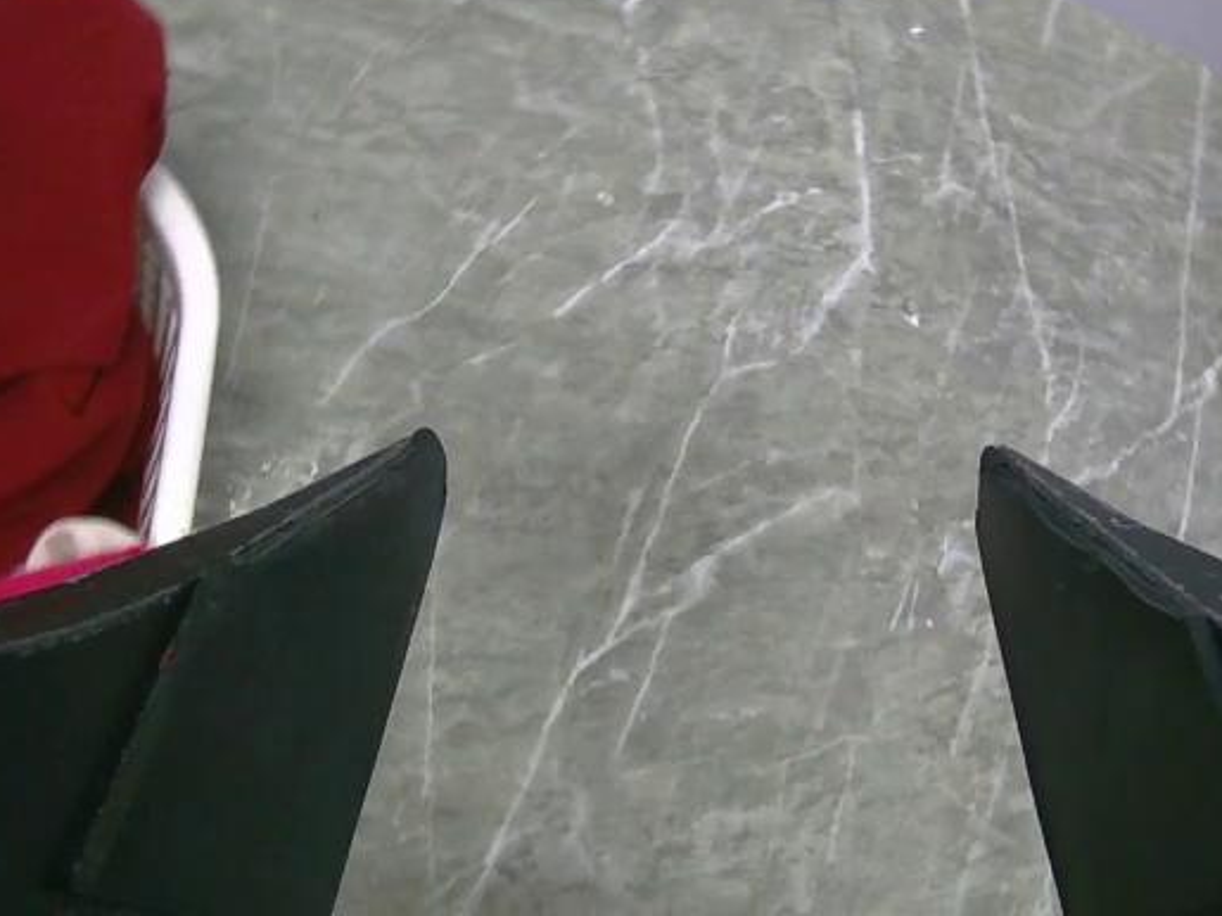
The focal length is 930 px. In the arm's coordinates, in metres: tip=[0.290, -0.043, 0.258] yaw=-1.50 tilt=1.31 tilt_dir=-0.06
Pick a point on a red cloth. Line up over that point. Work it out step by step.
Red cloth: at (74, 48)
Where the gripper would land: (438, 621)
Error right in the picture ≈ -0.135 m
Error up in the picture ≈ 0.128 m
Picture right, in the arm's axes = (cos(yaw), sin(yaw)) = (cos(-1.50), sin(-1.50)) = (0.071, -0.997)
Picture up, in the arm's axes = (-sin(yaw), cos(yaw)) = (0.997, 0.071)
Move = error right × picture right + error up × picture up = -0.135 × (0.071, -0.997) + 0.128 × (0.997, 0.071) = (0.118, 0.144) m
New position = tip + move = (0.290, -0.043) + (0.118, 0.144) = (0.408, 0.101) m
Distance to move = √(0.118² + 0.144²) = 0.186 m
Lined up before moving (within 0.02 m)? 0.186 ≥ 0.02, so no
